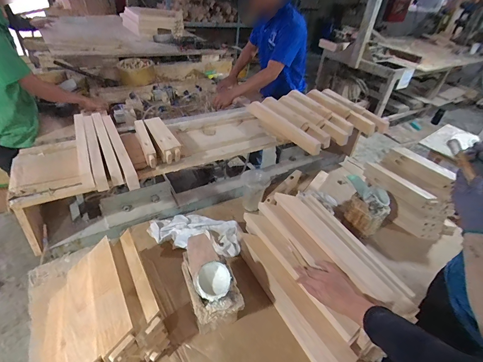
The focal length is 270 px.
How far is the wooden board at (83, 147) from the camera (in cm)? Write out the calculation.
Endpoints: (76, 114), (88, 190)
True size ≈ 24.6 cm
Apparent size = √((88 - 76)² + (190 - 114)²) = 77 px
Depth = focal length × true size / apparent size = 270 × 24.6 / 77 = 86.3 cm
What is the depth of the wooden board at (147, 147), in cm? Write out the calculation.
Endpoints: (137, 120), (155, 167)
True size ≈ 16.9 cm
Apparent size = √((155 - 137)² + (167 - 120)²) = 50 px
Depth = focal length × true size / apparent size = 270 × 16.9 / 50 = 91.3 cm
